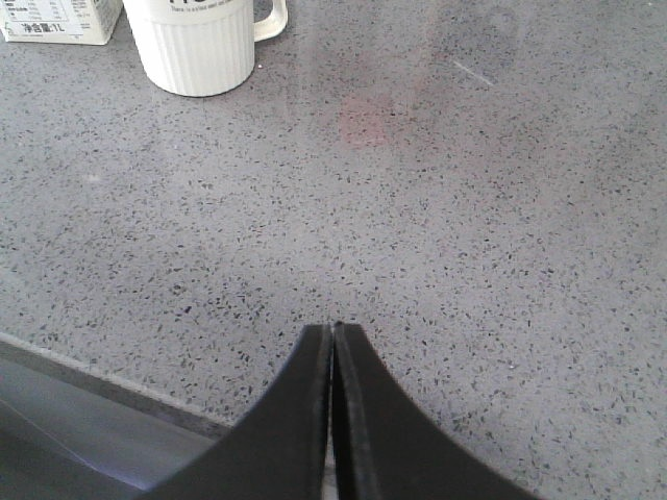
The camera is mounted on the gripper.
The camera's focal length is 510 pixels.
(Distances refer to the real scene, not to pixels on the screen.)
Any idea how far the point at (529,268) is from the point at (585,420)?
~8.0 cm
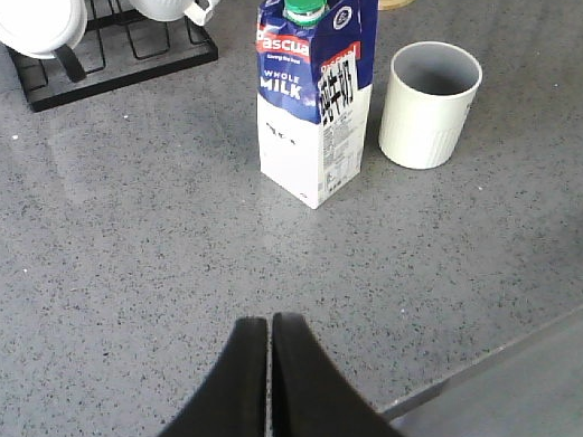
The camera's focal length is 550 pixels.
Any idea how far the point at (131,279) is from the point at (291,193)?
~17.2 cm
